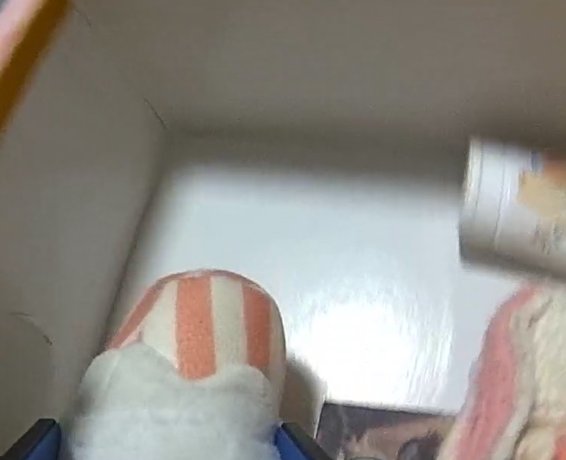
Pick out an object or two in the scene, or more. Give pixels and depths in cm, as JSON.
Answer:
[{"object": "white lotion bottle", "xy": [560, 229], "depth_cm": 19.7}]

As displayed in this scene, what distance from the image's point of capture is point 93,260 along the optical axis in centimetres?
23.6

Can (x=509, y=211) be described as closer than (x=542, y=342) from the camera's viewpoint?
No

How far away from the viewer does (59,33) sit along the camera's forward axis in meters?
0.201

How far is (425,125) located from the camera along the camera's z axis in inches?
9.15

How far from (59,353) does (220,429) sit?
127mm

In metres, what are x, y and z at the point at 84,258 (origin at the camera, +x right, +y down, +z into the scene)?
(-0.084, 0.011, 0.230)

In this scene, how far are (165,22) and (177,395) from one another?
0.501 feet

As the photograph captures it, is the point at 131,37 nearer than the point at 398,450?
No

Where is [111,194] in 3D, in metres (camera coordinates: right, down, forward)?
(-0.076, -0.017, 0.246)

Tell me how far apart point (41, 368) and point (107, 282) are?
54mm

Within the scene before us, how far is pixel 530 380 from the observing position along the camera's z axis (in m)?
0.146

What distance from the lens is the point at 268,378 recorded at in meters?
0.129

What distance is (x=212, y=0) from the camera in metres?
0.196

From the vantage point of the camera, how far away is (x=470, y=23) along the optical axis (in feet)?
0.581

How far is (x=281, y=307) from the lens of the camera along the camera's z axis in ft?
0.776

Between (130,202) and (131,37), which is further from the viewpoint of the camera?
(130,202)

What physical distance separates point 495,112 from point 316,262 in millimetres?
98
